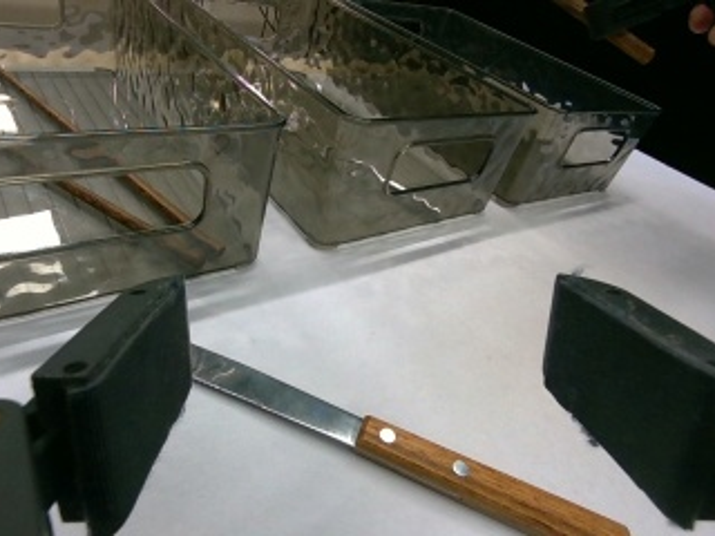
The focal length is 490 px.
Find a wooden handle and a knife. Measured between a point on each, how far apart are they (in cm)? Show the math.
Wooden handle: at (483, 487), depth ≈ 16.3 cm
Knife: at (541, 514), depth ≈ 16.1 cm
Gap across the image ≈ 2.0 cm
Depth gap = 16.3 − 16.1 = 0.2 cm
Straight-line distance = √(gap across the image² + depth gap²) = √(2.0² + 0.2²) = 2.0 cm
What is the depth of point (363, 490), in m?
0.16
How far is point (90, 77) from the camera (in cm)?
37.3
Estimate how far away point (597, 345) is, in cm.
8.3
